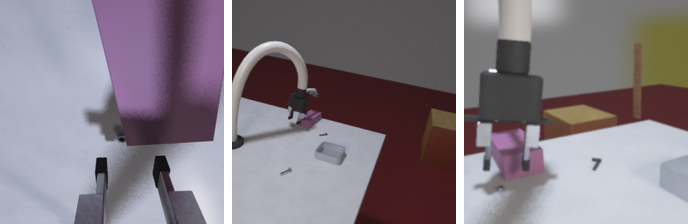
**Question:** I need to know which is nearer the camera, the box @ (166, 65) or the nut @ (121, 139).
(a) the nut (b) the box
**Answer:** b

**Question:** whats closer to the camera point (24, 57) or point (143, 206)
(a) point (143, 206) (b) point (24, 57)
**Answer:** b

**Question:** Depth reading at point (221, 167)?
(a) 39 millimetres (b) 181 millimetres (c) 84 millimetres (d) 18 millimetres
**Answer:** b

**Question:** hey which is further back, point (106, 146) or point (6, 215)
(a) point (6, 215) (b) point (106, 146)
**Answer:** a

